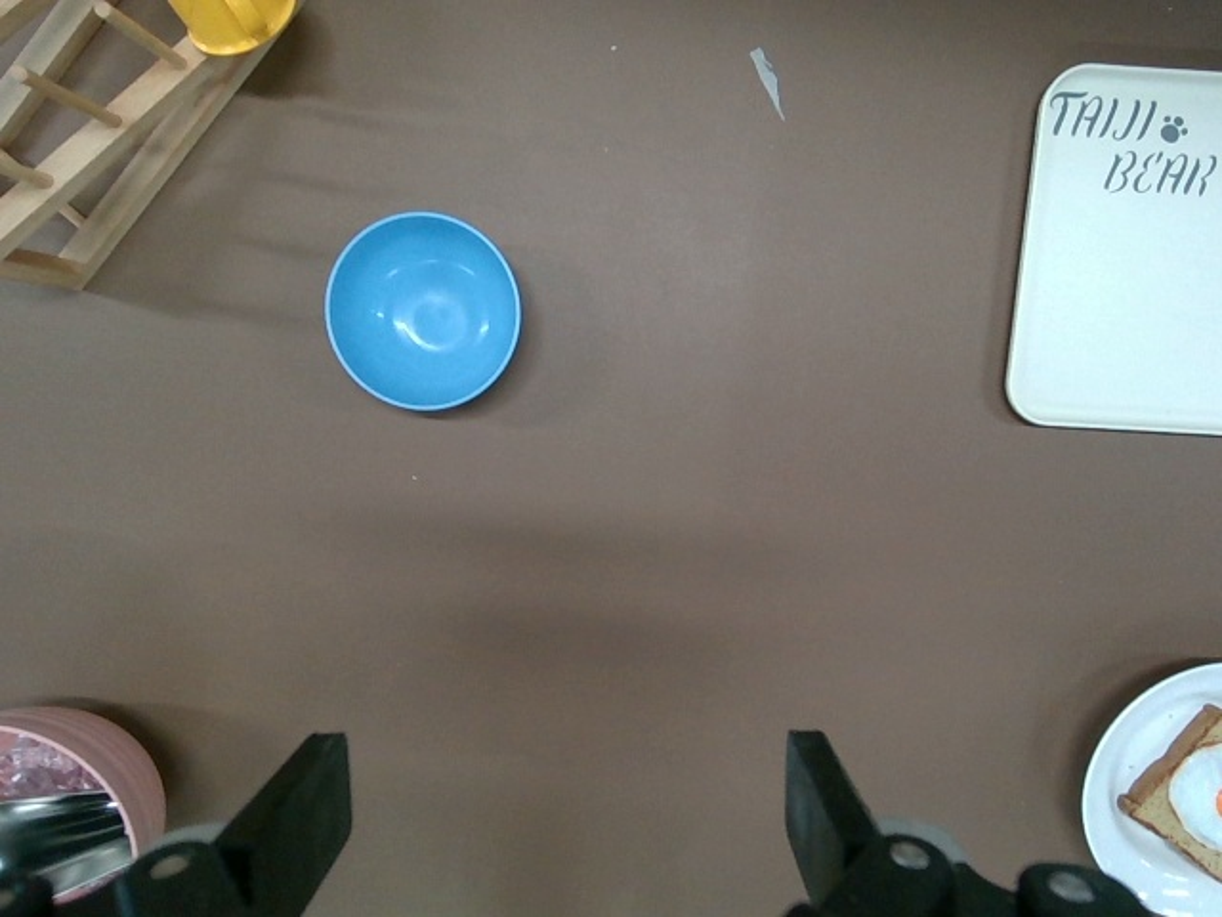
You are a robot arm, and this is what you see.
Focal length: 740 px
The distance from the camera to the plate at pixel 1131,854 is 0.603 m.
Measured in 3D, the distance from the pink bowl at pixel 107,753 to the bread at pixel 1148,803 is 0.783 m.
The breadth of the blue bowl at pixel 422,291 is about 0.134 m.
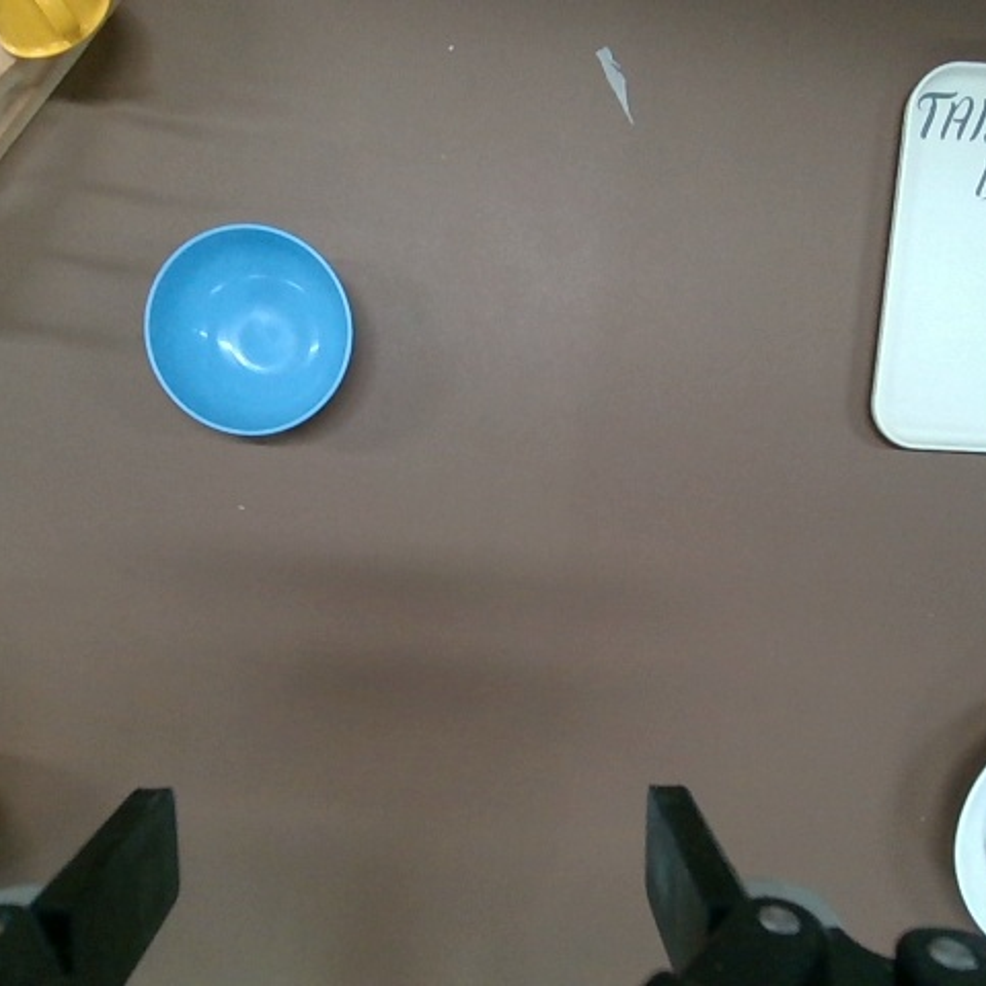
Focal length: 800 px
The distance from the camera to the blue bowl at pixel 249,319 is 0.548 m.
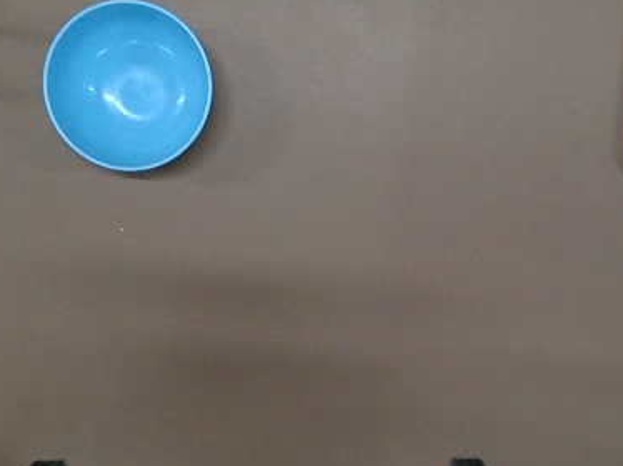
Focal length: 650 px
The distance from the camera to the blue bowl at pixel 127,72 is 0.547 m.
